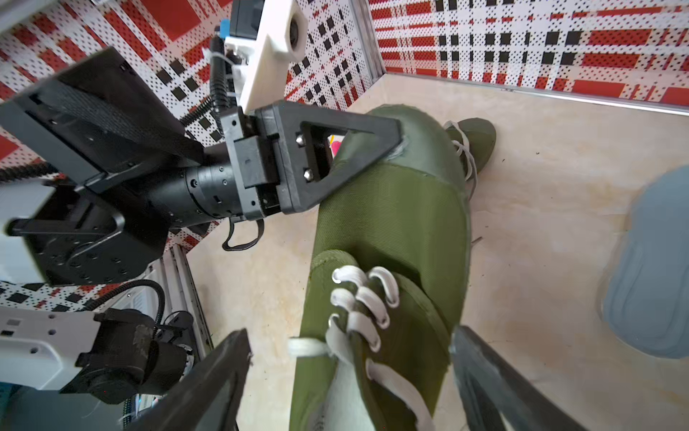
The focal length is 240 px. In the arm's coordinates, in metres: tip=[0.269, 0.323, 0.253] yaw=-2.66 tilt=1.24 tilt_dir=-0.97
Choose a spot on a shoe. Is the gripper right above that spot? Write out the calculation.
Shoe: pixel (386, 289)
Spot straight below the gripper: (355, 356)
Error right in the picture: about 0.014 m
Error up in the picture: about 0.030 m
Picture right, in the arm's axes = (cos(yaw), sin(yaw)) = (cos(-2.66), sin(-2.66)) = (-0.886, -0.463)
Picture up, in the arm's axes = (-sin(yaw), cos(yaw)) = (0.463, -0.886)
Move = error right * picture right + error up * picture up = 0.014 * (-0.886, -0.463) + 0.030 * (0.463, -0.886) = (0.001, -0.033) m
Goal = tip + move = (0.269, 0.323) + (0.001, -0.033) = (0.270, 0.290) m
Length of the move = sqrt(0.001^2 + (-0.033)^2) = 0.033 m
Lined up (within 0.02 m)? 0.033 >= 0.02, so no
